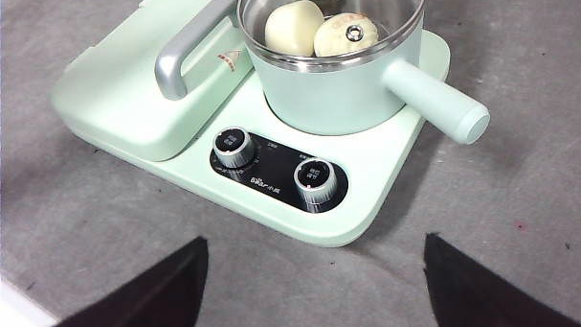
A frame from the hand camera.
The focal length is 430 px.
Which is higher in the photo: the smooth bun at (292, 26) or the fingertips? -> the smooth bun at (292, 26)
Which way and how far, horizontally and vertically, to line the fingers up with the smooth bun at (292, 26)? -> left: 19mm; up: 33mm
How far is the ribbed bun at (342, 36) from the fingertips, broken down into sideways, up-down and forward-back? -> right: 22mm; up: 29mm; forward: 249mm
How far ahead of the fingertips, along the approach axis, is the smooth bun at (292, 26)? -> 289mm
